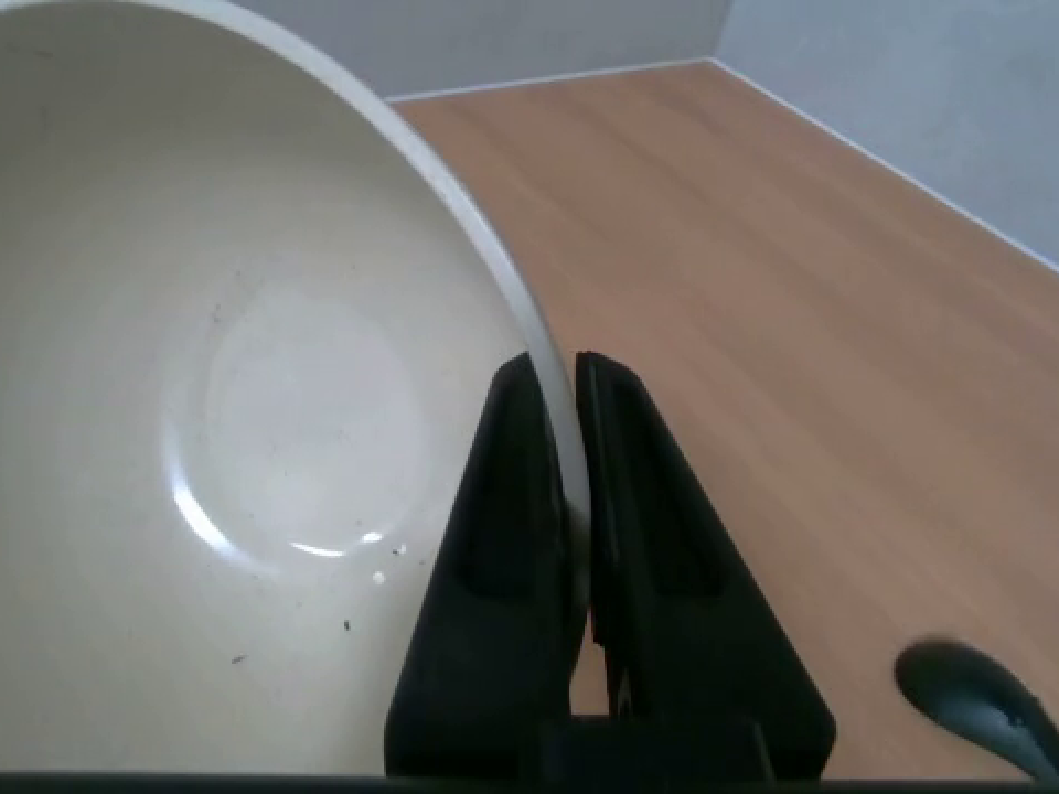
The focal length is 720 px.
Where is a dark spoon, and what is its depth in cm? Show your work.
Pixel: (989, 702)
Endpoints: (976, 745), (1018, 682)
Size in pixels = √((1018 - 976)² + (745 - 682)²) = 76 px
Actual size ≈ 3.1 cm
Distance from the camera = focal length · actual size / size in pixels = 720 · 3.1 / 76 = 29.4 cm
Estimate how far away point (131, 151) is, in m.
0.138
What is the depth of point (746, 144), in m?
0.633
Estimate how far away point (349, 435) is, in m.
0.167
